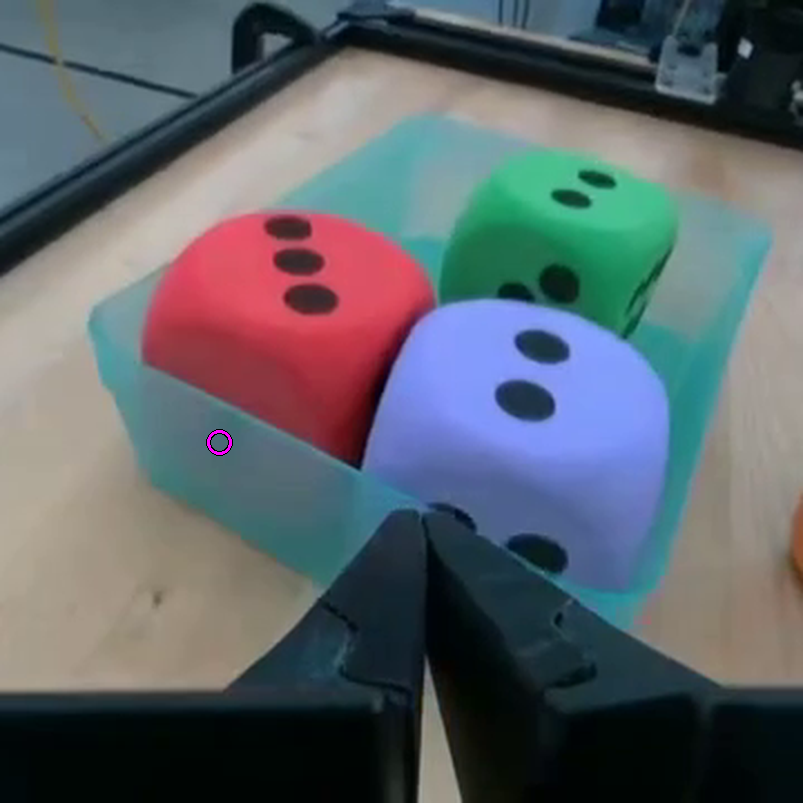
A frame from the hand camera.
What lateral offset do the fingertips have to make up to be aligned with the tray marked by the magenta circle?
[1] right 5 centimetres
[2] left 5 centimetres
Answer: 2
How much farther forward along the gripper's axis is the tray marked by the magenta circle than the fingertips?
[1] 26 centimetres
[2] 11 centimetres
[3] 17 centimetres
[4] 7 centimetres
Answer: 2
